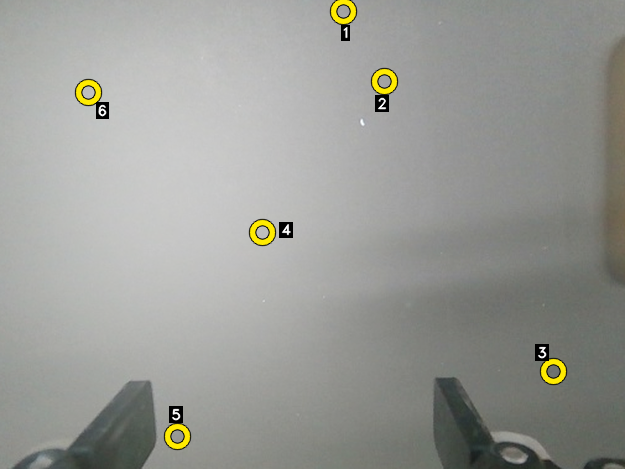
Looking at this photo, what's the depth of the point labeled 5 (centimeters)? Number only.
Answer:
58.3
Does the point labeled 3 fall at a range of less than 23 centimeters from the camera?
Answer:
Nope.
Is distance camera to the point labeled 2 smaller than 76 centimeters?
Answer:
Yep.
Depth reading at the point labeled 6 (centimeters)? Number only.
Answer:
49.9
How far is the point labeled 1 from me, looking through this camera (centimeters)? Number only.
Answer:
46.8
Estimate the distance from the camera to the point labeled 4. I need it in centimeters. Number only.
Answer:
52.1
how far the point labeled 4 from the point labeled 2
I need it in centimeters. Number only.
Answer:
20.2
